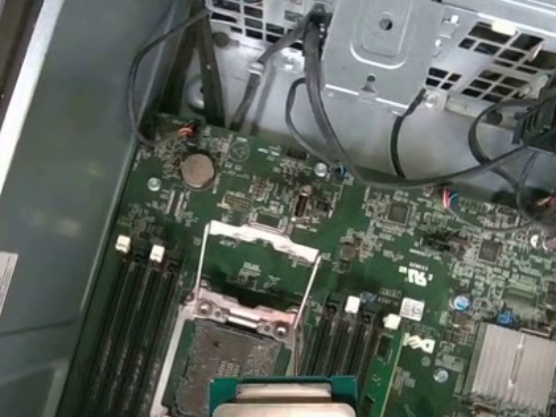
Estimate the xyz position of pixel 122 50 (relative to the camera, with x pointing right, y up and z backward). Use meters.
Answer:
(-0.077, 0.078, -0.261)

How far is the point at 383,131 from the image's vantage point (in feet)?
1.108

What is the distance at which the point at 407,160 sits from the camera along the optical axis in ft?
1.097

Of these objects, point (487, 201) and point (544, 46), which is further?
point (487, 201)

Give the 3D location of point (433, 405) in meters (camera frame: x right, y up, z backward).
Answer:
(0.091, -0.116, -0.302)

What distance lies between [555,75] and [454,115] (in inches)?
2.90

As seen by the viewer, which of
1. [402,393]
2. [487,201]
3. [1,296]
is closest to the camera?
[1,296]

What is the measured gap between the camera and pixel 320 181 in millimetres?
320

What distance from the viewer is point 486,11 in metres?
0.254

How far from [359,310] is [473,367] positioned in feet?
0.243

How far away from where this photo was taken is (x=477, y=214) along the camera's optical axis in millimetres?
319

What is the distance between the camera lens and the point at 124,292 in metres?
0.306

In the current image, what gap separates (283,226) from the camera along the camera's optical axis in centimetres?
31.6

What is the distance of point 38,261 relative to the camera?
0.752 feet

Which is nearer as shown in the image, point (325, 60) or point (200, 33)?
point (325, 60)

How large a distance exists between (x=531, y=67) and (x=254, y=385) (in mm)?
227

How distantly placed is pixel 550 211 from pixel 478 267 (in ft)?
0.173

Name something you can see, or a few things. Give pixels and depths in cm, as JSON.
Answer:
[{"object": "heatsink", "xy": [518, 364], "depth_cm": 29.9}, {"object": "cpu cover", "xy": [262, 236], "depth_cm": 31.4}]
